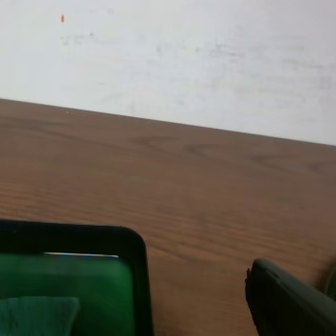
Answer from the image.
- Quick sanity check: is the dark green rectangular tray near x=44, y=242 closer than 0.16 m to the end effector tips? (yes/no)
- No.
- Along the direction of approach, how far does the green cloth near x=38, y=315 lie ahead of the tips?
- 8.1 cm.
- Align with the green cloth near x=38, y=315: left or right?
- Left.
